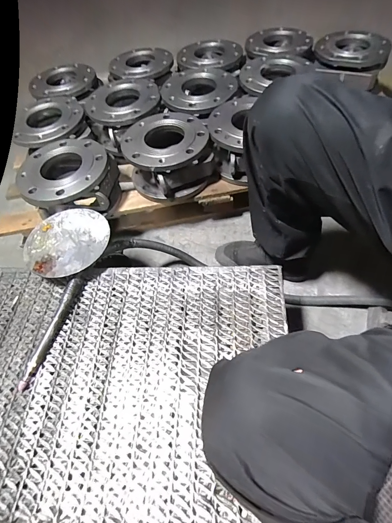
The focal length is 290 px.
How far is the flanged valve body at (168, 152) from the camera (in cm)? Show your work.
Edge pixels: (122, 155), (214, 155)
True span ~ 23.7 cm
Apparent span = 214 - 122 = 92 px
Distance = focal length * true span / apparent span = 290 * 23.7 / 92 = 74.7 cm
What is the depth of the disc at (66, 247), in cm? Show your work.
Edge pixels: (24, 243), (108, 243)
True span ~ 16.3 cm
Apparent span = 108 - 24 = 84 px
Distance = focal length * true span / apparent span = 290 * 16.3 / 84 = 56.3 cm
